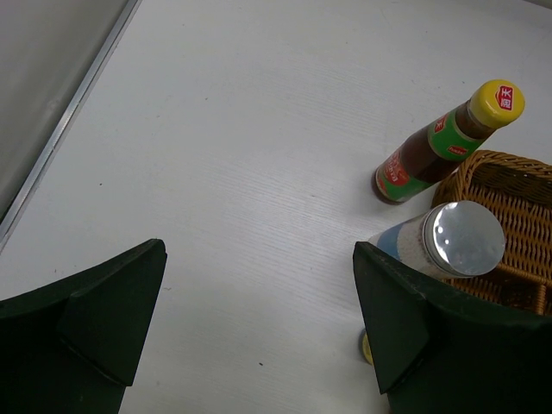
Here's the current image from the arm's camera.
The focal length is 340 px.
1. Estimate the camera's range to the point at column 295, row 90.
Roughly 44.0cm.
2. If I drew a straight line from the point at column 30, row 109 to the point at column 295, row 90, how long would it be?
Roughly 33.3cm.
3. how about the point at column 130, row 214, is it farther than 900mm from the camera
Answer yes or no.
No.
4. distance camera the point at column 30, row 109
Roughly 41.6cm.
